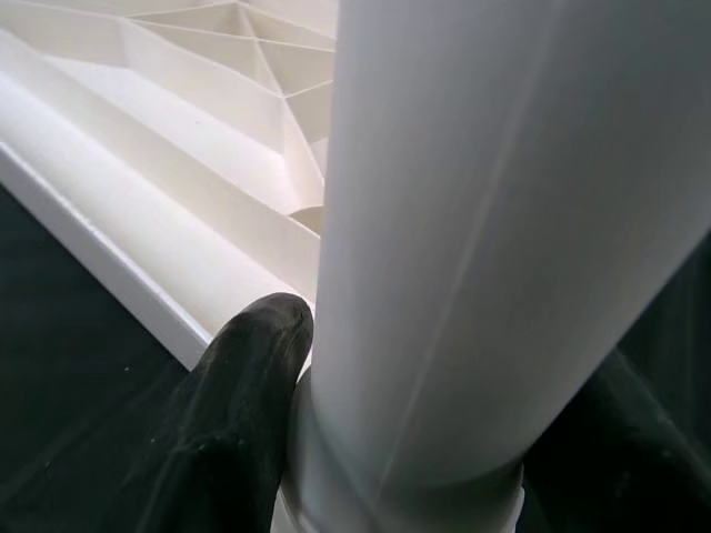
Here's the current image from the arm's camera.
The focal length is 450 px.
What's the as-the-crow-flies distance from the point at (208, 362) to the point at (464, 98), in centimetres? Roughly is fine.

5

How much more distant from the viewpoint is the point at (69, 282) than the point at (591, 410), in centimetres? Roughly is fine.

12

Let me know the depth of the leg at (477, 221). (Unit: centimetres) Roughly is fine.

5

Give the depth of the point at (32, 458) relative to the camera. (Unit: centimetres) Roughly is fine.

14

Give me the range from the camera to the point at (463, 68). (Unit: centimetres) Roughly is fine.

5

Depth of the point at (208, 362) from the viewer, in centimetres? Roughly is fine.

7

